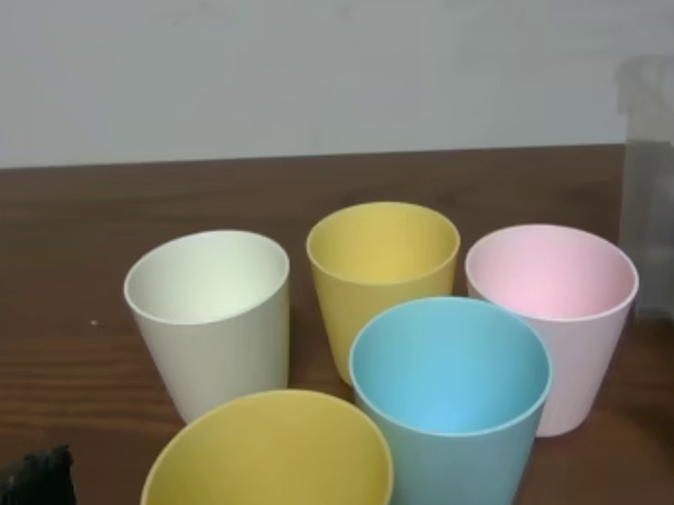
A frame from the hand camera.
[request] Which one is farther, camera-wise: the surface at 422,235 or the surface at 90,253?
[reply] surface at 90,253
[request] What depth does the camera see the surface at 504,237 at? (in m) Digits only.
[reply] 0.307
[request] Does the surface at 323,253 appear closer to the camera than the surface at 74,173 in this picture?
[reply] yes
